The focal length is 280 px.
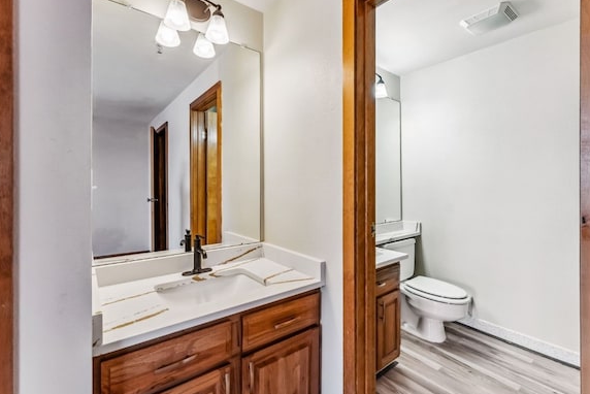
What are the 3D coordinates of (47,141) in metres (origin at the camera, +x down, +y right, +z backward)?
(-0.12, -0.55, -0.62)

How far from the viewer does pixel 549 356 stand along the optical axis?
2021 mm

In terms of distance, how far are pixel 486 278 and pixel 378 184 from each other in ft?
3.92

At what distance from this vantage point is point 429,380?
1800 millimetres

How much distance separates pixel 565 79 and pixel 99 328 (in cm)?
293

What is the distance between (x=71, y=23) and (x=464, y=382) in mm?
2517

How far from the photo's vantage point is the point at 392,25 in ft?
6.40

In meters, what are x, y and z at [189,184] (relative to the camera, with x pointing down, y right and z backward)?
(-0.08, -0.64, -1.67)

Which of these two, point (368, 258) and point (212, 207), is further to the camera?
point (212, 207)

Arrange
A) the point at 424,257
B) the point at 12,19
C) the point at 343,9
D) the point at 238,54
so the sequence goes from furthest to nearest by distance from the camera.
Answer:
the point at 424,257 > the point at 238,54 > the point at 343,9 > the point at 12,19

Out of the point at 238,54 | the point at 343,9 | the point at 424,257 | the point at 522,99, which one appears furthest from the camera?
the point at 424,257

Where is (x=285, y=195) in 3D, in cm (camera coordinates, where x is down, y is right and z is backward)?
(-1, -6, -162)

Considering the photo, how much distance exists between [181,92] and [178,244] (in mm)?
899

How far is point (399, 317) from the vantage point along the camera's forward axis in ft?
6.20

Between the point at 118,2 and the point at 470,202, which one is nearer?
the point at 118,2

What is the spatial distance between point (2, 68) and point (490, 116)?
280 centimetres

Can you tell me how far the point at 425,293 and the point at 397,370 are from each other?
60 cm

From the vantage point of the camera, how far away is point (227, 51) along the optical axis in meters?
1.67

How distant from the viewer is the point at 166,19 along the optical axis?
55.9 inches

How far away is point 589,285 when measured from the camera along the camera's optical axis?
0.64 m

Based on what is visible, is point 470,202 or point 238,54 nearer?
point 238,54

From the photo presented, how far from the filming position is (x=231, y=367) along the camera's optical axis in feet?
3.64

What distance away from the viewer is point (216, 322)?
3.52 feet
